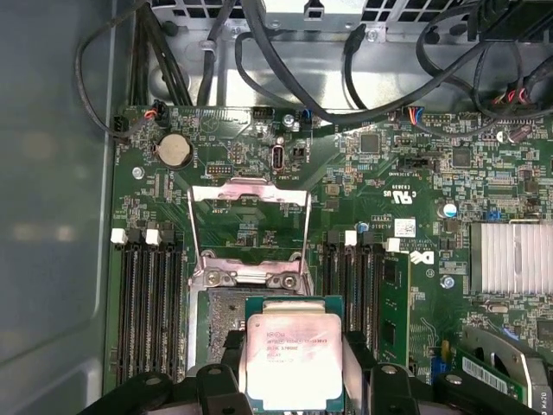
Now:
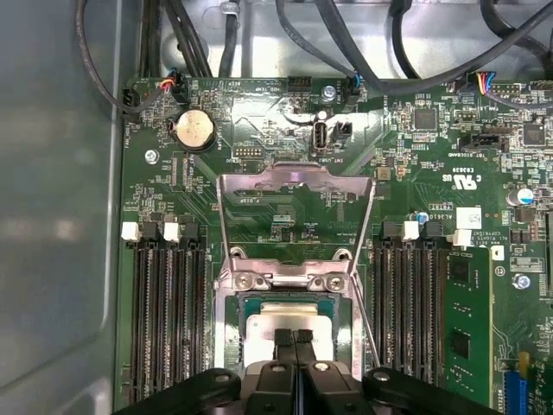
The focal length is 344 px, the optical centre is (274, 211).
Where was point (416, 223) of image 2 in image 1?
[355, 232]
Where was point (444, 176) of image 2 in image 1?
[385, 192]
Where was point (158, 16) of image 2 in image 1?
[146, 50]
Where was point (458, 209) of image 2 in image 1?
[396, 220]
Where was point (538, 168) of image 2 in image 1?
[464, 186]
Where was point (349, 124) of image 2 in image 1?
[303, 148]
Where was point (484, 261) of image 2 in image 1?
[405, 265]
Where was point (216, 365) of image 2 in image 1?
[189, 349]
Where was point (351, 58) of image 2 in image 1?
[299, 97]
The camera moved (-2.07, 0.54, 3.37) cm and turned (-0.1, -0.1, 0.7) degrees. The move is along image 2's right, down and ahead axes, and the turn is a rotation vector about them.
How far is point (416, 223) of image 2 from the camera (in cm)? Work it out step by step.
Match in image 1: (355, 232)
Lens distortion: small
Without the rotation = (355, 232) rotated by (0.1, 0.1, -0.7) degrees = (356, 230)
Disparity in x = 356 - 416 = -60 px
Pixels from centre = 356 - 274 = 82 px
Depth = (focal length * move right - pixels from centre * move ahead) / disparity = (344 * (-2.07) - 82 * 3.37) / (-60) = (-712.08 - 276.34) / (-60) = -988.42 / (-60) = 16.5 cm
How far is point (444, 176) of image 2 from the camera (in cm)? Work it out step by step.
Match in image 1: (385, 192)
Lens distortion: small
Without the rotation = (385, 192) rotated by (0.1, 0.1, -0.7) degrees = (385, 190)
Disparity in x = 385 - 444 = -59 px
Pixels from centre = 385 - 274 = 111 px
Depth = (focal length * move right - pixels from centre * move ahead) / disparity = (344 * (-2.07) - 111 * 3.37) / (-59) = (-712.08 - 374.07) / (-59) = -1086.15 / (-59) = 18.4 cm
